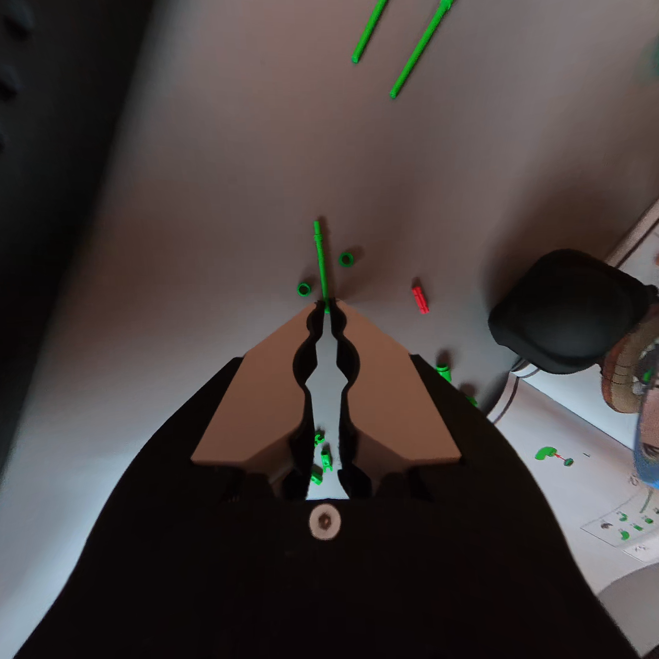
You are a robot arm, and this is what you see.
The spot at pixel (380, 100) or the spot at pixel (445, 350), which one's closer?
[a] the spot at pixel (380, 100)
[b] the spot at pixel (445, 350)
Answer: a
Please report the distance between the lens and the spot at pixel (498, 226).
[a] 0.08 metres
[b] 0.05 metres
[c] 0.14 metres
Answer: c
Is the spot at pixel (211, 320) nearer to the point the photo was taken from than the spot at pixel (25, 474)?
[a] No
[b] Yes
Answer: b
